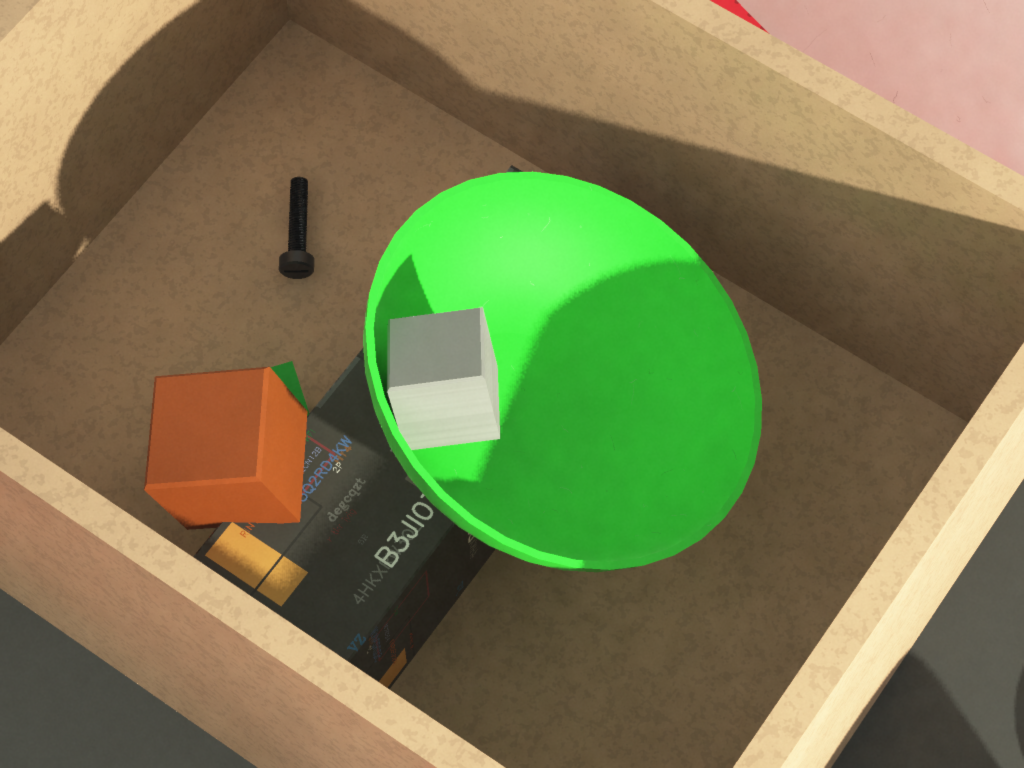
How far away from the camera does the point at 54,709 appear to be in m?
0.982

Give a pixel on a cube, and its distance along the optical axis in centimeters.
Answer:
(443, 378), 86.5 centimeters

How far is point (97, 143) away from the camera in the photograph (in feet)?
3.377

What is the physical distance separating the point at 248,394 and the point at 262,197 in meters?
0.196

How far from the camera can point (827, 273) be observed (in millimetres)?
1006

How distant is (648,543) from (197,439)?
0.557 ft

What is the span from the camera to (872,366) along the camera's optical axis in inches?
41.10

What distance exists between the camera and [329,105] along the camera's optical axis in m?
1.104

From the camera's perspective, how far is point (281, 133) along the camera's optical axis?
3.601 ft

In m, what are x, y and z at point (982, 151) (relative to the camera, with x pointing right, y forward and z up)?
(0.327, 1.718, 0.162)

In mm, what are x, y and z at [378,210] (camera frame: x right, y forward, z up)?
(-58, 1080, 76)

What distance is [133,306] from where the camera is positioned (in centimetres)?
105.9

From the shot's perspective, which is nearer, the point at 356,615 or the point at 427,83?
the point at 356,615

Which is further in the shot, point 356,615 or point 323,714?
point 356,615

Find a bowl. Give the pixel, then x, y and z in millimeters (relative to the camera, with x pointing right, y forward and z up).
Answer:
(576, 372), at (25, 955, 4)

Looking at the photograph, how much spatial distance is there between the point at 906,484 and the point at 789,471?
0.048 m

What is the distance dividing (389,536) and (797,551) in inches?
7.09

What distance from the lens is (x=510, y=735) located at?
973 millimetres
